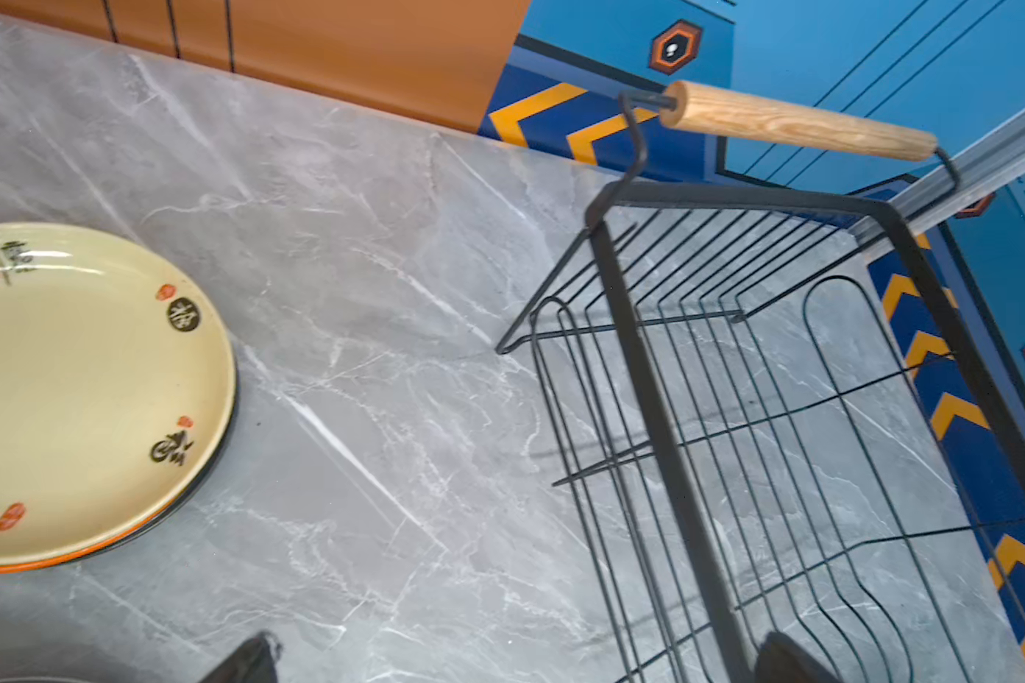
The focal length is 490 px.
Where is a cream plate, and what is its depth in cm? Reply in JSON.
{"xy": [32, 366], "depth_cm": 24.3}
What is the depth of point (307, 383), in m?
0.310
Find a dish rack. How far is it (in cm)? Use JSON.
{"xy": [764, 483], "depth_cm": 44.2}
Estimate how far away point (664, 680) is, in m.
0.339
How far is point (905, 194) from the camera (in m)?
0.652
